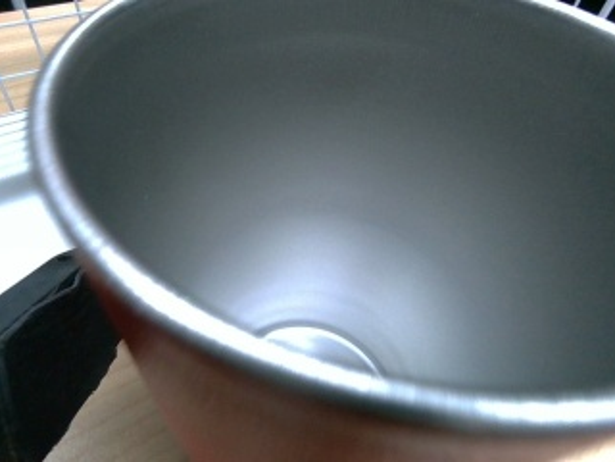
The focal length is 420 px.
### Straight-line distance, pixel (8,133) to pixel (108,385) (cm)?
Roughly 15.3 cm

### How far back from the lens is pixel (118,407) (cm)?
Roughly 14.8 cm

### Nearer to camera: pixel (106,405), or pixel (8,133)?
Pixel (106,405)

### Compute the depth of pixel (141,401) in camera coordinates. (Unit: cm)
Roughly 15.0 cm

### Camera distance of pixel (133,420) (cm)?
Roughly 14.6 cm

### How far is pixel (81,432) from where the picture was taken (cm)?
Roughly 14.1 cm

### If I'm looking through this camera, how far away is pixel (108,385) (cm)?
Roughly 15.1 cm

